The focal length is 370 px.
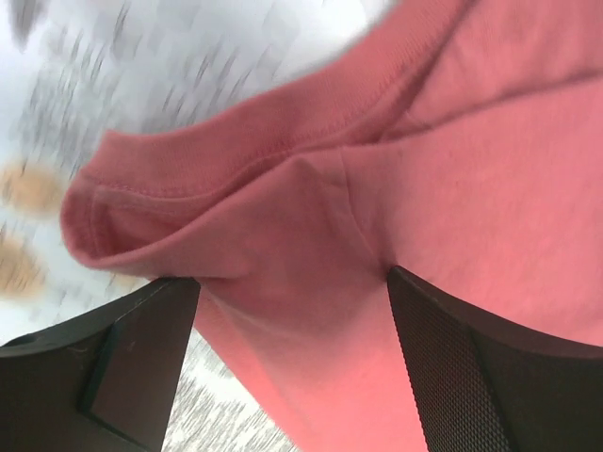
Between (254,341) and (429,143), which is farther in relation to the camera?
(254,341)

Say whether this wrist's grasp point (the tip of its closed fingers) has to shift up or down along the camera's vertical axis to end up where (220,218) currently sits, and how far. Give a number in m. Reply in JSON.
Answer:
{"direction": "up", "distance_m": 0.022}

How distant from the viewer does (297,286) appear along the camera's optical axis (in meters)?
0.148

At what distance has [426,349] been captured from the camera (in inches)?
4.14

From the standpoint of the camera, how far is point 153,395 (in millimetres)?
104

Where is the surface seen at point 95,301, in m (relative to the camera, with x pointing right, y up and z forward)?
(-0.085, -0.031, 0.157)

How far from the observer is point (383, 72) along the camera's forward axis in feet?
0.406

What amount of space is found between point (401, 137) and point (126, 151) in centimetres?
9.6

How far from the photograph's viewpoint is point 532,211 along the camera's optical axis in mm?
149

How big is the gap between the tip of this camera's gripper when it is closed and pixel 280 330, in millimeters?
25

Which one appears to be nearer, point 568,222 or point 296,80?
point 296,80

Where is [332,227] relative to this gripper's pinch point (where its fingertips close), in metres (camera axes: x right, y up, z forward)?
(0.016, 0.019, -0.008)

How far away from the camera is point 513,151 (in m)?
0.137

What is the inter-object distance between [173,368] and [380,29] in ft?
0.427

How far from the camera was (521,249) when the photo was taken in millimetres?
156

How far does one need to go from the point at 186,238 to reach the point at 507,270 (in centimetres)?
13.5

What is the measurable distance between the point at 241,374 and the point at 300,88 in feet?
0.416

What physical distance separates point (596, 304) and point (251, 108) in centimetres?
17.9

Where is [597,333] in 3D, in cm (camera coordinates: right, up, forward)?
(14.7, -5.1, 17.7)

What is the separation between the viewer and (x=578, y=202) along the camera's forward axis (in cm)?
14.9

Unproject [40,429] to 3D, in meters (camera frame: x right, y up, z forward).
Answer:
(-0.043, -0.034, 0.062)

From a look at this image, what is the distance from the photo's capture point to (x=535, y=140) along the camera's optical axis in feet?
0.448

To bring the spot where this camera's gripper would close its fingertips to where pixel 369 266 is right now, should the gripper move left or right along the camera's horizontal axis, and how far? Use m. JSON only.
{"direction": "right", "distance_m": 0.032}

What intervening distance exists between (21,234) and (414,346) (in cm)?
15.0

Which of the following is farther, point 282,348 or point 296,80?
point 282,348
